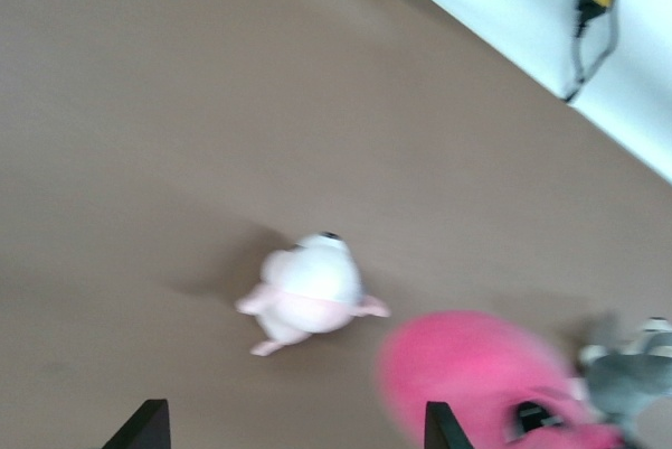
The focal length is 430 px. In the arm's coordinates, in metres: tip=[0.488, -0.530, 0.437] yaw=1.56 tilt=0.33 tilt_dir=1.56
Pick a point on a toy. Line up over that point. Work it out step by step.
Toy: pixel (310, 293)
Where the gripper would land: (210, 284)
Error right in the picture ~ 0.089 m
Error up in the picture ~ 0.005 m, ignoring height (the point only appears below the landing spot because of the viewpoint)
Picture right, in the arm's axes = (cos(yaw), sin(yaw)) = (cos(1.56), sin(1.56)) = (0.011, 1.000)
Picture up, in the arm's axes = (-sin(yaw), cos(yaw)) = (-1.000, 0.011)
Move = error right * picture right + error up * picture up = 0.089 * (0.011, 1.000) + 0.005 * (-1.000, 0.011) = (-0.004, 0.089) m
New position = tip + move = (0.488, -0.530) + (-0.004, 0.089) = (0.484, -0.441) m
Length of the move = sqrt((-0.004)**2 + 0.089**2) = 0.089 m
Lined up before moving (within 0.02 m)? 0.089 >= 0.02, so no
